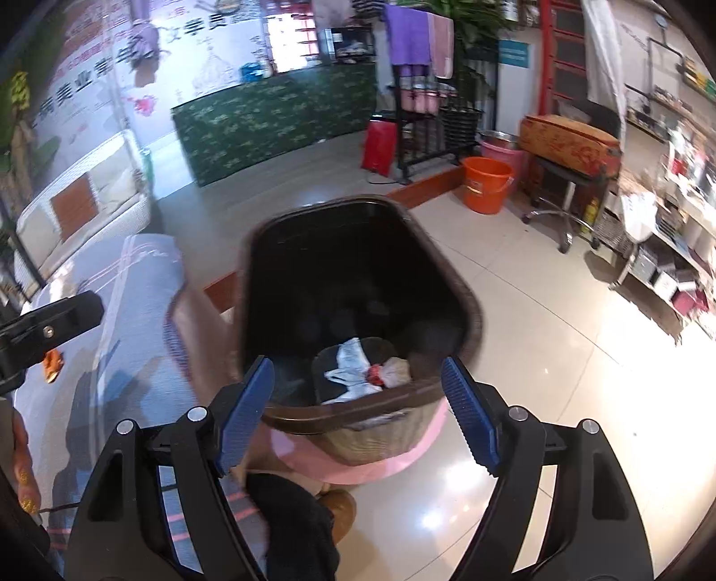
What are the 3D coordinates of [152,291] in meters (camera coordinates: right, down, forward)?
(-0.209, 0.001, 0.220)

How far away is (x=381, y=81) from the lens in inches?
86.93

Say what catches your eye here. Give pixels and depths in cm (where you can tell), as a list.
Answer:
- orange wrapper [51, 359]
- brown shoe [339, 505]: 52.9 cm

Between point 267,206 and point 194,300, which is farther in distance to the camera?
point 267,206

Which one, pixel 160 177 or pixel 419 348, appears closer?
pixel 419 348

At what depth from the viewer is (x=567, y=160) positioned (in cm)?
89.4

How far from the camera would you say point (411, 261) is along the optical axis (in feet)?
1.065

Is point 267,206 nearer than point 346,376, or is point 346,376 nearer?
point 346,376

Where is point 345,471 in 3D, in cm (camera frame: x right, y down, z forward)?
(-2.6, 29.8, 38.6)

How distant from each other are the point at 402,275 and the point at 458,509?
641mm

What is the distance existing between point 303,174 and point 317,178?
0.471 feet

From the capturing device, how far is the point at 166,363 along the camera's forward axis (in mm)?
159

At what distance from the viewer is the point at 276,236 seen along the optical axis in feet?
1.226

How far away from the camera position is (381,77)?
7.159ft

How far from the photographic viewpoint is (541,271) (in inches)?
42.09

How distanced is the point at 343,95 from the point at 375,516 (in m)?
2.921

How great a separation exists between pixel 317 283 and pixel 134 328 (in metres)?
0.306

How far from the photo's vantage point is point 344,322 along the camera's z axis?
21.07 inches
